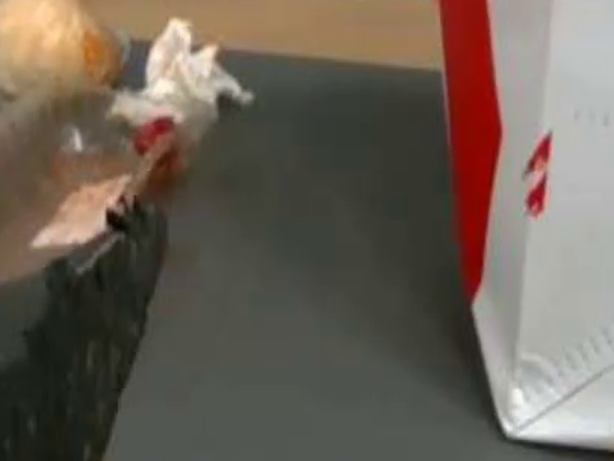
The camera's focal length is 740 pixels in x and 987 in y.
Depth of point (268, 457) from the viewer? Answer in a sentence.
Relative to the camera, point (268, 457) sits at a depth of 10.7 inches.
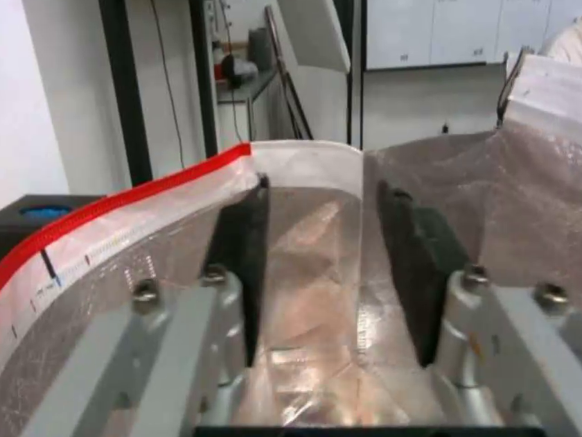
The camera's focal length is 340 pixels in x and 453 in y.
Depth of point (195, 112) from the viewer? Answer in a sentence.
Relative to the camera, point (195, 112) sits at a depth of 54.7 inches.
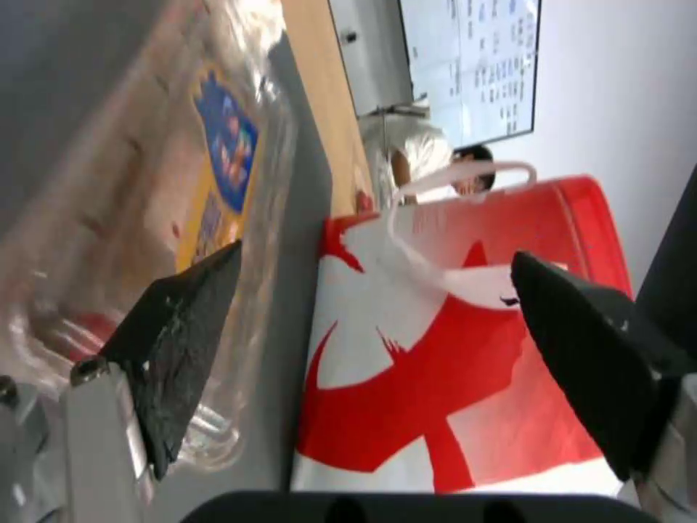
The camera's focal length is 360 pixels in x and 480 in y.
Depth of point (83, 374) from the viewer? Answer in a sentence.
Relative to the camera, point (83, 374) sits at a depth of 2.7 inches.
